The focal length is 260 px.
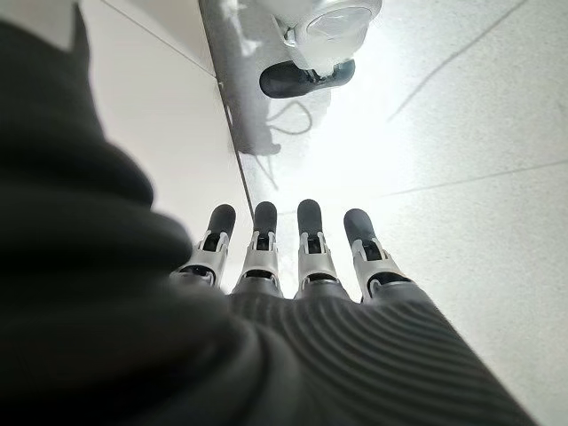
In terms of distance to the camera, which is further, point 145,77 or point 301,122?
point 301,122

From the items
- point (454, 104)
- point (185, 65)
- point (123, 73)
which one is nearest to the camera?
point (123, 73)

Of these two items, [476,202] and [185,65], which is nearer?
[185,65]

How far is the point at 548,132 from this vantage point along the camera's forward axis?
1.501 ft

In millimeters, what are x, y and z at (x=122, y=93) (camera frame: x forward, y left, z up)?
(235, 124, 108)

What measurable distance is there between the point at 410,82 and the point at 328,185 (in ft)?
0.778

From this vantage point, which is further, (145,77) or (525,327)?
(525,327)

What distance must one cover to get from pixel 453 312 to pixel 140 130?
0.674 metres

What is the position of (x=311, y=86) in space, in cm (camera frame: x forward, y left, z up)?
(50.6, -9.7, 24.7)

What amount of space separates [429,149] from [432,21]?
0.223 metres

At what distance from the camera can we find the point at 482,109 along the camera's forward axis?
0.474 metres

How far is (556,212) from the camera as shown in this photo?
1.569 ft

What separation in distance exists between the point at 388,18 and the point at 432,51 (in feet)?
0.331

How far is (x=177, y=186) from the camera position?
0.982 ft

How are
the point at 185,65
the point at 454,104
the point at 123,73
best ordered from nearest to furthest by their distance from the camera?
the point at 123,73 → the point at 185,65 → the point at 454,104

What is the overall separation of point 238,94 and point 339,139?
0.753 ft

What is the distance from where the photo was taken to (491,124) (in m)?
0.476

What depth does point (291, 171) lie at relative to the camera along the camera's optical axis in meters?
0.567

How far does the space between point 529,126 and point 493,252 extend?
240mm

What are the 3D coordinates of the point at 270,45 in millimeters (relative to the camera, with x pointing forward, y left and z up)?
(521, -18, 335)

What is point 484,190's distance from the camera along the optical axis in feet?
1.641

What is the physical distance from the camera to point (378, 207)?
0.548 m

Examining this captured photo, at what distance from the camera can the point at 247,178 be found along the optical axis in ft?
1.930
